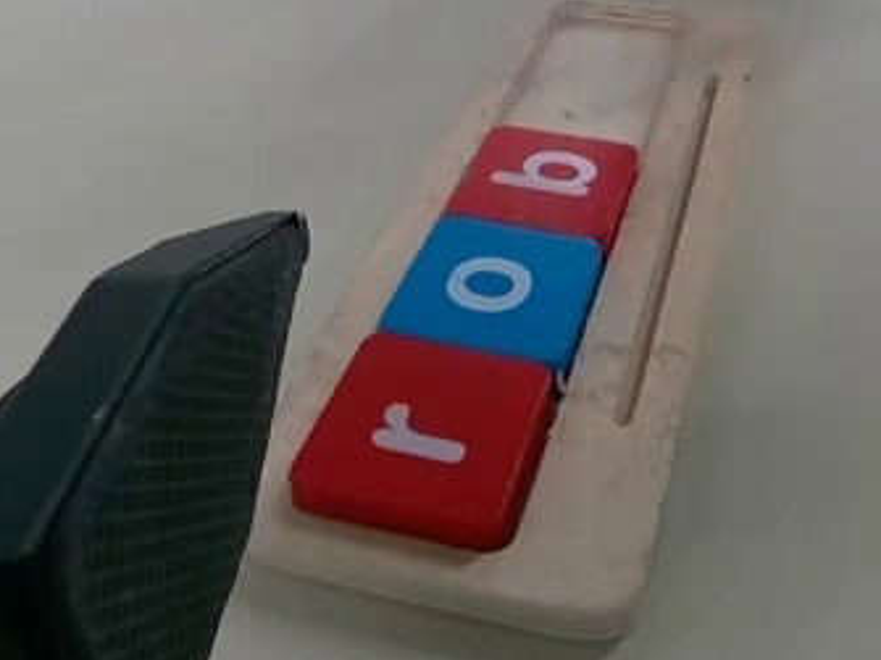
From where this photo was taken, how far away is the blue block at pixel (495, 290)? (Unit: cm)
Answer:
18.8 cm
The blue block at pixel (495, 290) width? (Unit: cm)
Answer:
3.4 cm
